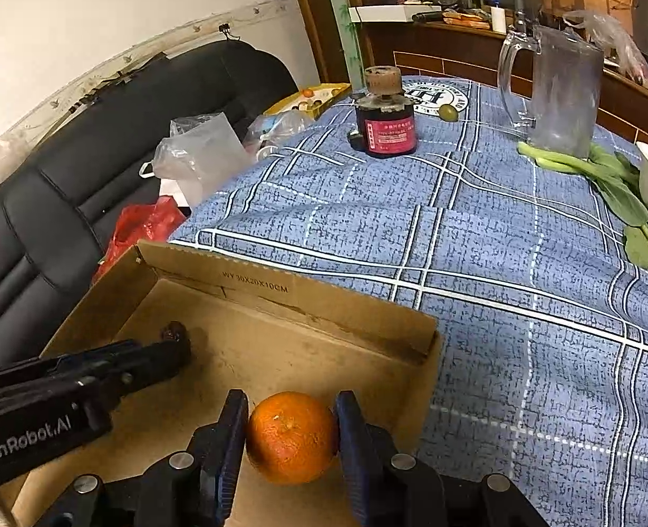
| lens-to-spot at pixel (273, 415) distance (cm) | 9.6 |
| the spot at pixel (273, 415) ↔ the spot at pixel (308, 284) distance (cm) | 7.5 |
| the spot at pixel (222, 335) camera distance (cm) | 18.4 |
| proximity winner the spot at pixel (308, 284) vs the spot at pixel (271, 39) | spot at pixel (308, 284) |
